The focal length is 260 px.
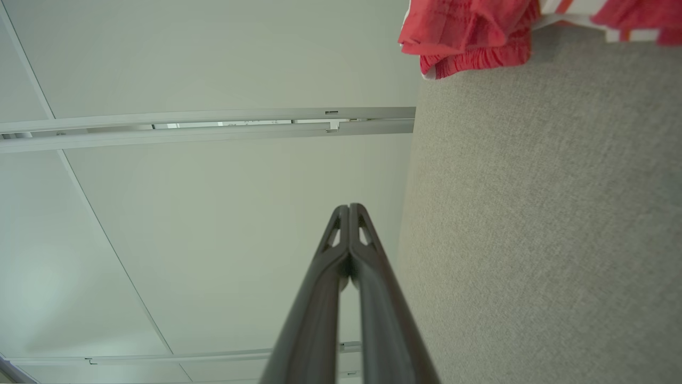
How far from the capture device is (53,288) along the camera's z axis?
0.816 m

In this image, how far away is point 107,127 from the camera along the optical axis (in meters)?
0.644

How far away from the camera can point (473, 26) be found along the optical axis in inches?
4.48

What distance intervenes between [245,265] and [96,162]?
0.483 meters

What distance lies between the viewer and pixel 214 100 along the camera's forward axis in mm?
673

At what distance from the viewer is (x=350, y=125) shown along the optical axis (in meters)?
0.695

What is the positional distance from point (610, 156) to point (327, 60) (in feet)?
2.059

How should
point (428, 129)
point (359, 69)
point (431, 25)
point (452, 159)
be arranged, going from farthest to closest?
point (359, 69) > point (428, 129) > point (452, 159) > point (431, 25)

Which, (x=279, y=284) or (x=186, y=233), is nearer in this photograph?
(x=186, y=233)

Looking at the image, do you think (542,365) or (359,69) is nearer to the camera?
(542,365)

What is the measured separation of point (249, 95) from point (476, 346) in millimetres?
688

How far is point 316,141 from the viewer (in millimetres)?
707

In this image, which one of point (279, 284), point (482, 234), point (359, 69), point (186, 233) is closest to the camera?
point (482, 234)

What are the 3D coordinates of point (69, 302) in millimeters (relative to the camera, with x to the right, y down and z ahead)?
(-903, 371, 831)

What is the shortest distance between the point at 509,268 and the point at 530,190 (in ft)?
0.190

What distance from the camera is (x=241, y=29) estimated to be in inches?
23.67

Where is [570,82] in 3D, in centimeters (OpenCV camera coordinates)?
(11.7, -5.5, 12.8)

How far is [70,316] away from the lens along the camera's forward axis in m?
0.862

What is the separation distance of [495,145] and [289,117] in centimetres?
57.7

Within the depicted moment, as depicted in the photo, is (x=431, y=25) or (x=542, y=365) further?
(x=542, y=365)

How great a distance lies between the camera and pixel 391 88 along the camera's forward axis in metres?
0.671

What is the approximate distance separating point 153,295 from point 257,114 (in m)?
0.691

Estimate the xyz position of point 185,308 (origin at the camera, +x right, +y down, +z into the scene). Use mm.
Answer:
(-520, 397, 875)
